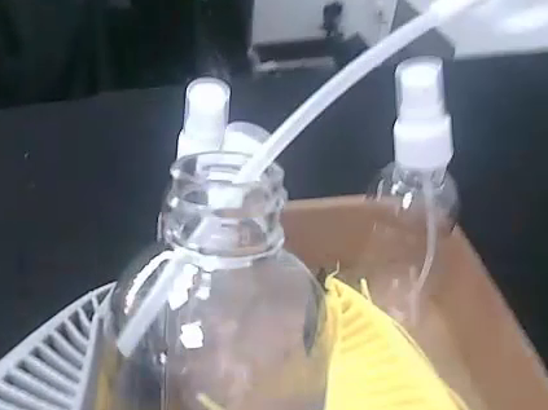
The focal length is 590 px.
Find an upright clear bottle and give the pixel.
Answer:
(224, 269)

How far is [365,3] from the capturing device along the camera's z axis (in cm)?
172.2

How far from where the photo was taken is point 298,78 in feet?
1.817

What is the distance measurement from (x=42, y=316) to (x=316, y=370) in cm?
27.0

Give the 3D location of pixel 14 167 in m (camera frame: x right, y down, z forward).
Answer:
(-0.198, -0.029, 0.432)

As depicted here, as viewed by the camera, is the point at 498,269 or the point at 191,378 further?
the point at 498,269

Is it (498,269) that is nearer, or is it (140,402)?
(140,402)

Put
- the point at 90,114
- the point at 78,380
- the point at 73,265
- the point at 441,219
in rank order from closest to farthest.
the point at 78,380
the point at 441,219
the point at 73,265
the point at 90,114

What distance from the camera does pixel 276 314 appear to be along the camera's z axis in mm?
105

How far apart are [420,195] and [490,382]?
104 millimetres

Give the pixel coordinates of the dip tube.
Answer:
(332,87)

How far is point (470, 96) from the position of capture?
0.534 meters

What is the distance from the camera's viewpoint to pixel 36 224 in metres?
0.390

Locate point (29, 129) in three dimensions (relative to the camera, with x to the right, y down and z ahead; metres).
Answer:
(-0.203, -0.062, 0.469)

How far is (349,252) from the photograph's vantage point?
0.342 meters

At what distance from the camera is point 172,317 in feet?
0.337

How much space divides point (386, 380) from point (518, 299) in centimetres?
29.7

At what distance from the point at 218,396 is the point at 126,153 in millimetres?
374

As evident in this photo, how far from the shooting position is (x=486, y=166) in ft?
1.518
